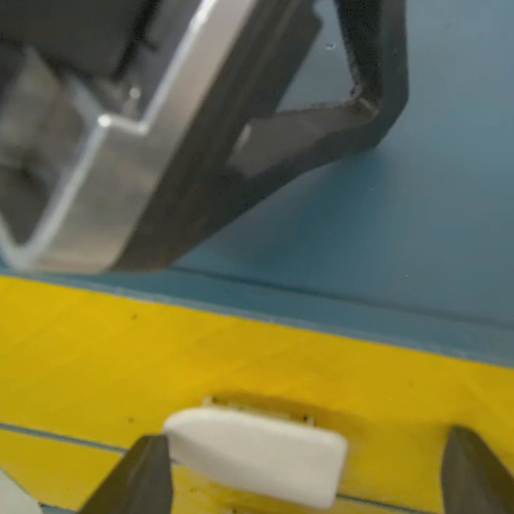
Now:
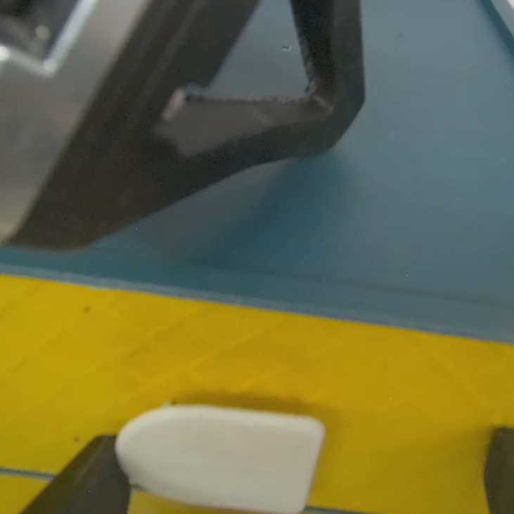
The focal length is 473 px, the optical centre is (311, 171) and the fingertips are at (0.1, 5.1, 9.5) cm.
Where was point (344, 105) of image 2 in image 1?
[389, 107]
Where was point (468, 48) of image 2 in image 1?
out of view
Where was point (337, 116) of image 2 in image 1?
[382, 117]
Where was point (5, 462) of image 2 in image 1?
[73, 432]
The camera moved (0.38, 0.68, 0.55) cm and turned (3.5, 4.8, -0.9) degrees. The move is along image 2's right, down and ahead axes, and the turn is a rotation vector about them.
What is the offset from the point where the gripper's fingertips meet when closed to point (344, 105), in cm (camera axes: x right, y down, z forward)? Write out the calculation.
Match in image 1: (389, 107)
Lens distortion: small
With the camera's turn undone = (389, 107) rotated by (-3.5, -4.8, 0.9) degrees = (349, 138)
Shift in y = 138 - 105 = 33 px
Pixels from centre = 138 - 171 = -33 px
Depth = (focal length * move down - pixels from centre * move ahead) / shift = (473 * 0.68 - (-33) * 0.55) / 33 = (321.64 - (-18.15)) / 33 = 339.79 / 33 = 10.3 cm
Right of the camera = (x - centre x) * depth / focal length = (344 - 311) * 10.3 / 473 = 0.7 cm
Down from the camera = (y - centre y) * depth / focal length = (105 - 171) * 10.3 / 473 = -1.4 cm
From the fingertips = (right, down, depth) - fingertips = (0.7, -1.4, 10.3) - (0.1, 5.1, 9.5) = (0.6, -6.5, 0.8) cm
Between the fingers? no
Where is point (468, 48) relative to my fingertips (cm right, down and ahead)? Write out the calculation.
Match in image 1: out of view, so can't triangulate
Depth by eye ≈ 17.4 cm
Right of the camera ≈ 5.8 cm
Down from the camera ≈ -4.3 cm
From the fingertips = (right, down, depth) - fingertips = (5.8, -4.3, 17.4) - (0.1, 5.1, 9.5) = (5.7, -9.4, 7.9) cm
Between the fingers? no
